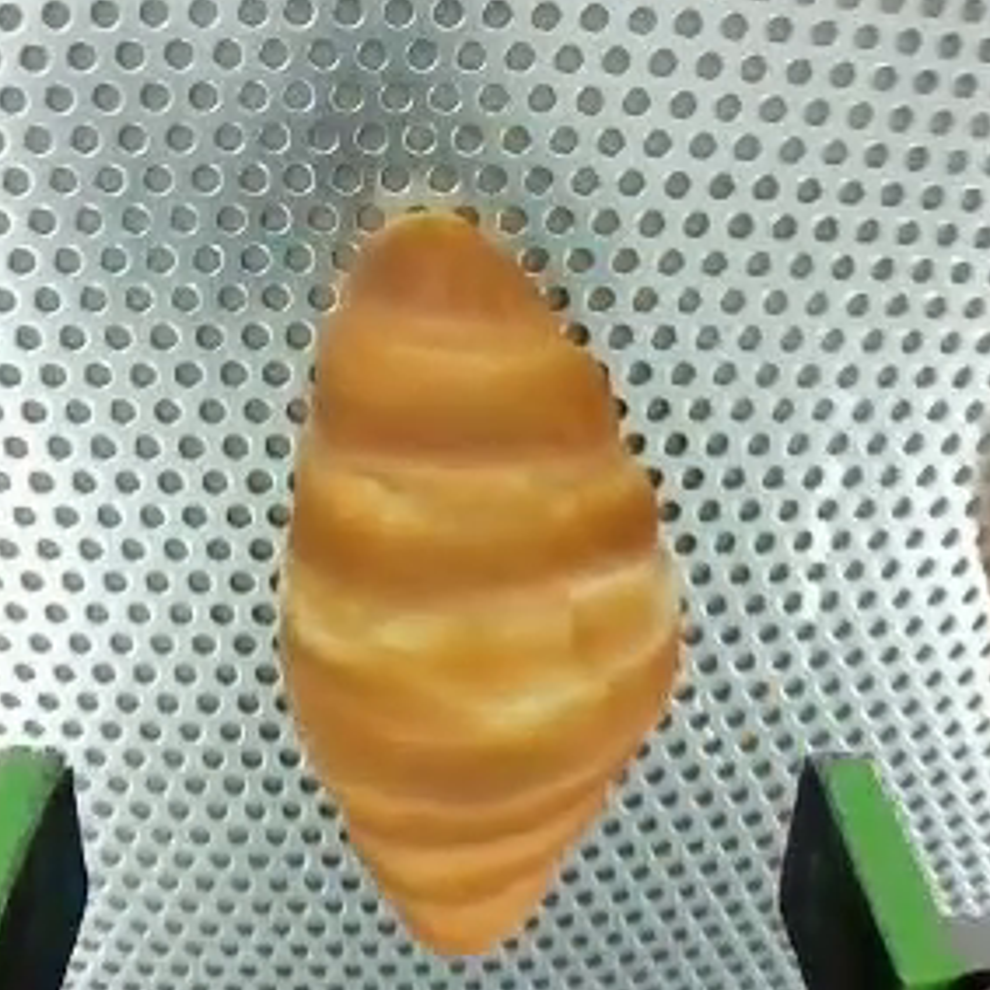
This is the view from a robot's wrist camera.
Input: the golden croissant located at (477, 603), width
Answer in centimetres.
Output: 6.4 cm.
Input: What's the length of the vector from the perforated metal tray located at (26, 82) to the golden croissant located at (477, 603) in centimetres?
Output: 11.2 cm.
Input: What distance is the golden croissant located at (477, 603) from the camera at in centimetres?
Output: 19.0 cm.
